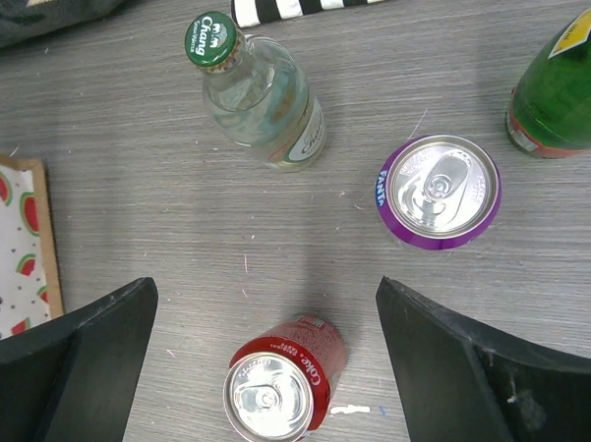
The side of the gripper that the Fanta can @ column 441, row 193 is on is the right.
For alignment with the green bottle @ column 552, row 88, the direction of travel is right.
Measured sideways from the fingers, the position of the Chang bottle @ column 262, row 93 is 0.003 meters left.
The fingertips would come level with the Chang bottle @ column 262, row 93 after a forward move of 0.117 meters.
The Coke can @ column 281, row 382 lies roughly 0.090 meters from the fingertips.
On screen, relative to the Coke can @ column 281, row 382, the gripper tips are higher.
